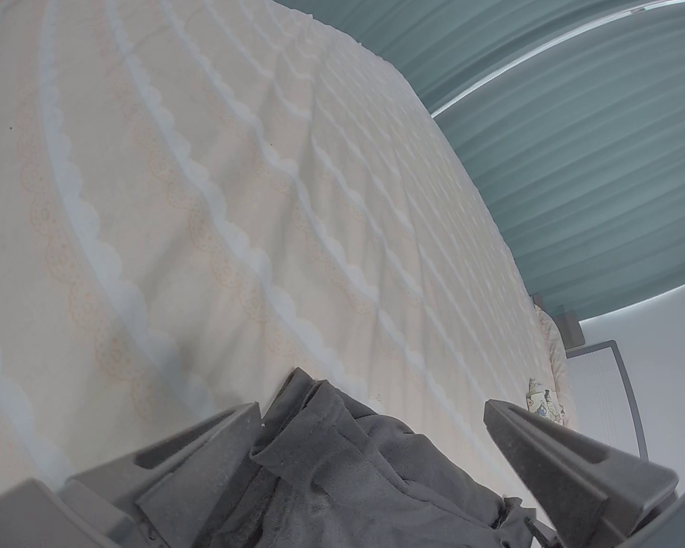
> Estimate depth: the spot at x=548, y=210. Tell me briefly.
The camera is separated from the spot at x=548, y=210 by 1167 millimetres.
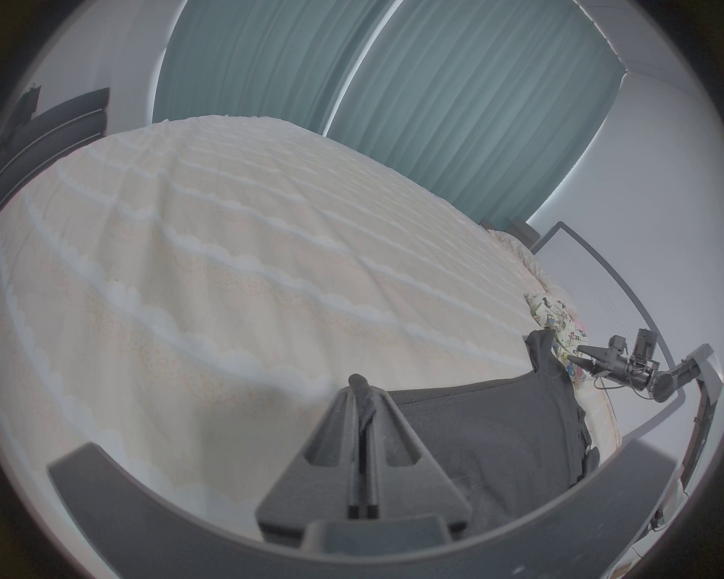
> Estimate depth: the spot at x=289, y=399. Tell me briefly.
The camera is separated from the spot at x=289, y=399 by 100 millimetres.
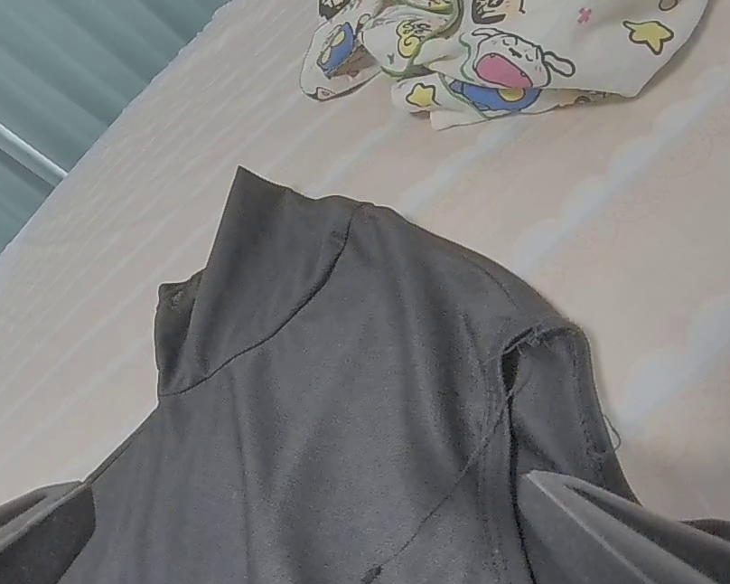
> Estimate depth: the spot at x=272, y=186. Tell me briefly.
The camera is separated from the spot at x=272, y=186 by 316 millimetres.
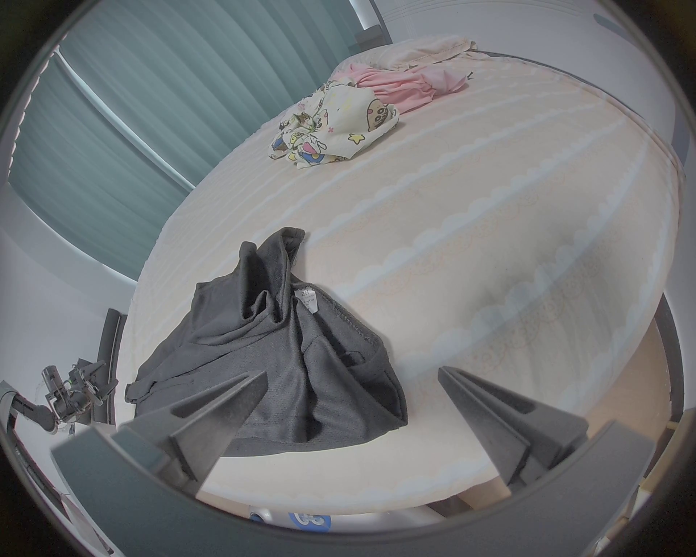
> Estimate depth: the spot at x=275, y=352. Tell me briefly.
The camera is separated from the spot at x=275, y=352 by 150 millimetres.
